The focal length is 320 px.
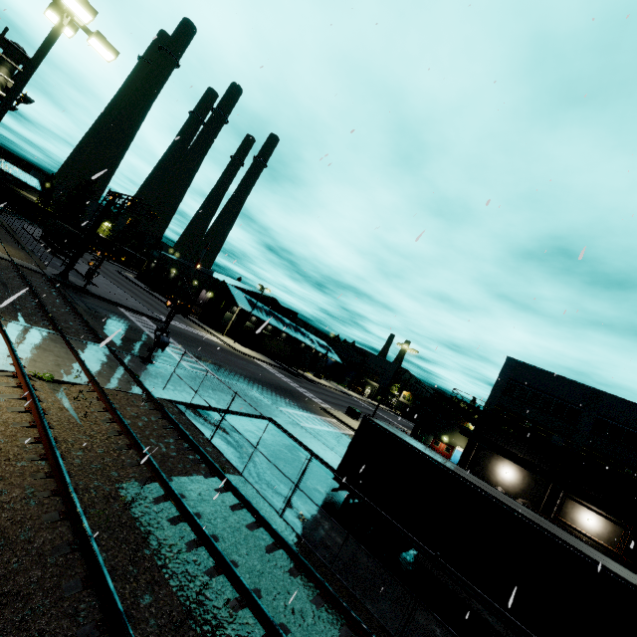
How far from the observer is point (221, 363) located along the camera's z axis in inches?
1168

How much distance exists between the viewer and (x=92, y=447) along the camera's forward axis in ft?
27.6

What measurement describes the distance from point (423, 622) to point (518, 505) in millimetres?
4877

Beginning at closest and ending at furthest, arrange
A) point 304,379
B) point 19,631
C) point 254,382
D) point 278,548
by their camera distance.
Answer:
point 19,631, point 278,548, point 254,382, point 304,379

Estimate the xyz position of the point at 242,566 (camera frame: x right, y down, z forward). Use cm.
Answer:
(-166, 543, 696)

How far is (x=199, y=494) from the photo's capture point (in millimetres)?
8664

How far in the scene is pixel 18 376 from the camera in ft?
31.4

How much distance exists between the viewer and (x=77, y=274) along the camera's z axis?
37.9 m

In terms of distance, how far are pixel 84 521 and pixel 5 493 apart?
1505mm

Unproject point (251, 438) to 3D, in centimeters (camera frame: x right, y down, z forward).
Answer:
(-338, 603, 1600)

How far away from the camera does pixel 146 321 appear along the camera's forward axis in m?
30.4

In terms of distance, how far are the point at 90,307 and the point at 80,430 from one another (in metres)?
19.2

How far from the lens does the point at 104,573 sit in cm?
503

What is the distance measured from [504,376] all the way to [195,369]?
33111 millimetres

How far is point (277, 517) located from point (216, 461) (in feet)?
9.05

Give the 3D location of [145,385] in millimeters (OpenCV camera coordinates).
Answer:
(-7667, 2983, 14141)

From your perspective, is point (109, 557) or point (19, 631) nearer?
point (19, 631)

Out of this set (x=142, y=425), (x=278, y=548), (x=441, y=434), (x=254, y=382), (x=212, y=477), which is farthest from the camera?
(x=441, y=434)

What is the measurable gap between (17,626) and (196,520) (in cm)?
343

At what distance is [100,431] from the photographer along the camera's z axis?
9180mm

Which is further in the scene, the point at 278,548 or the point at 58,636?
the point at 278,548

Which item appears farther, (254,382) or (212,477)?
(254,382)

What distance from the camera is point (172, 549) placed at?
6531 mm
